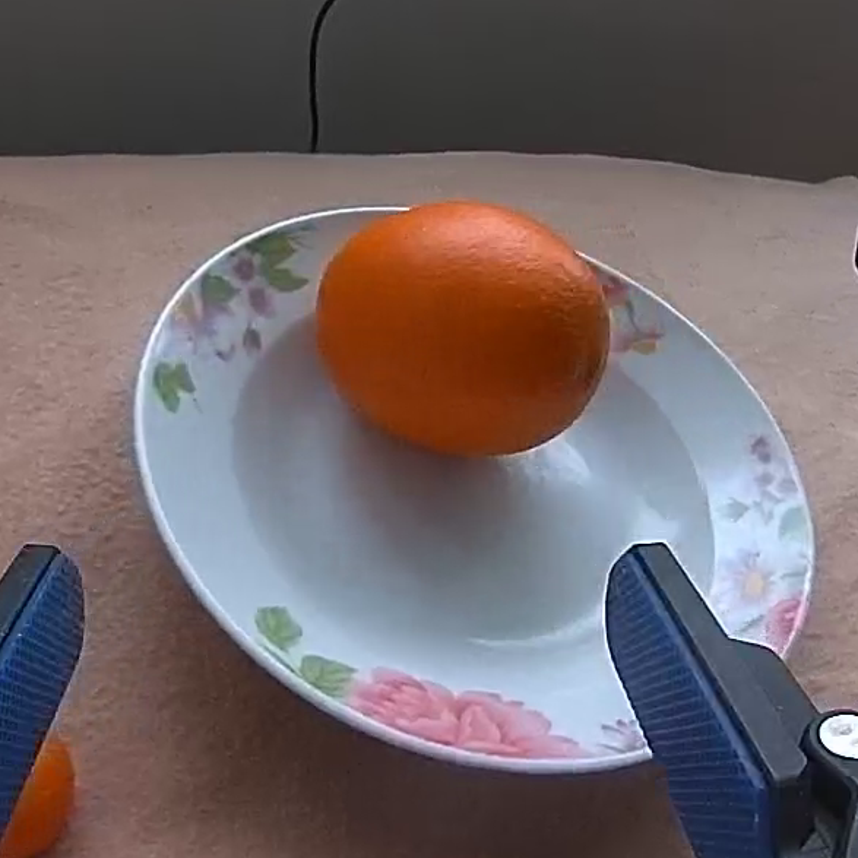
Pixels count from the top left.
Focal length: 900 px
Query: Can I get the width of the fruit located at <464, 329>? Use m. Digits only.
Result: 0.070
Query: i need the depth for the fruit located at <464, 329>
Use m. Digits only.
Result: 0.198
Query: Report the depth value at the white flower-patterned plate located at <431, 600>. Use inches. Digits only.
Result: 8.1
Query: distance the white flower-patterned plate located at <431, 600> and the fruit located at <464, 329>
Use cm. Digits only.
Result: 6.5
